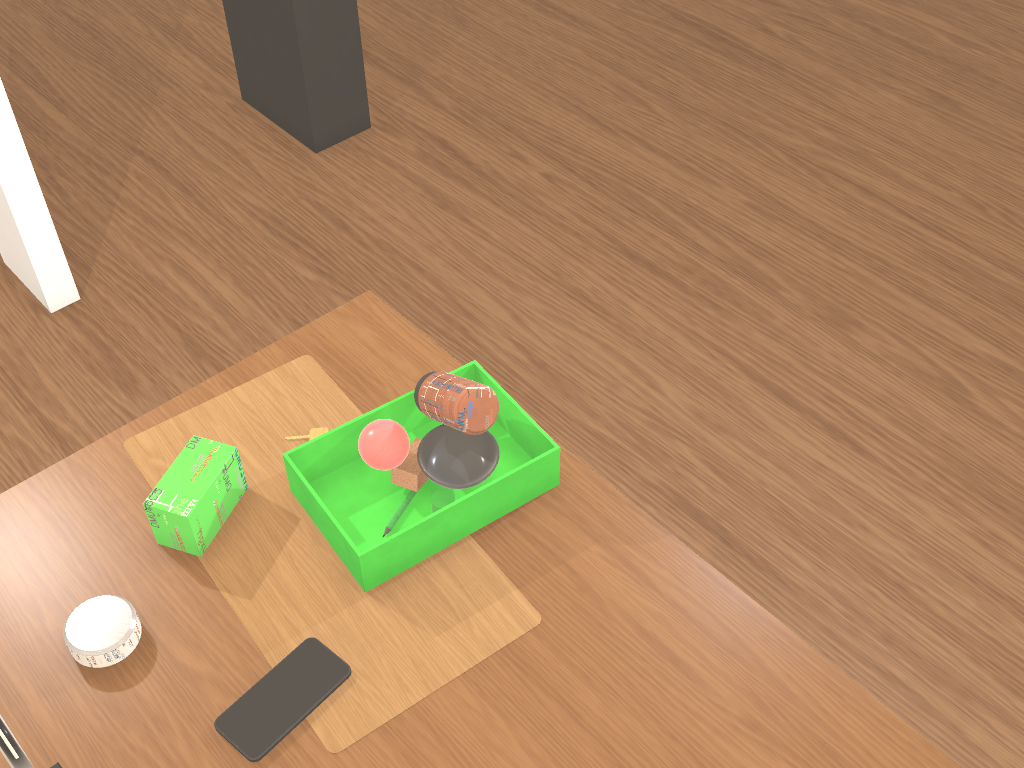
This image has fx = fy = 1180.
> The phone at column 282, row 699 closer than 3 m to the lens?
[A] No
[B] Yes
[B]
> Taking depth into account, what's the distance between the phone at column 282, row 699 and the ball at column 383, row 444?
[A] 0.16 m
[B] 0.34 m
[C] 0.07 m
[B]
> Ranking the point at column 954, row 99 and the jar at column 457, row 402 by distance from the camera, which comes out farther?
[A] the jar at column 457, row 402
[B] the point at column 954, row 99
[B]
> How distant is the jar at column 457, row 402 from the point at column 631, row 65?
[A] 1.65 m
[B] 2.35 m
[B]
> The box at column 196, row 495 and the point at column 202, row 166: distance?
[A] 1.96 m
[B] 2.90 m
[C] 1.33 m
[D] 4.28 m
[A]
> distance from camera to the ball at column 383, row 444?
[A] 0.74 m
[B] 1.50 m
[B]
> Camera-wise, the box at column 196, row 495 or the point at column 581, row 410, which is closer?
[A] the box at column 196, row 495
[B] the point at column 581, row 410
[A]
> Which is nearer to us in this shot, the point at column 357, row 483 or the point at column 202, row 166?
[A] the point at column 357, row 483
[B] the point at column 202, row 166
[A]
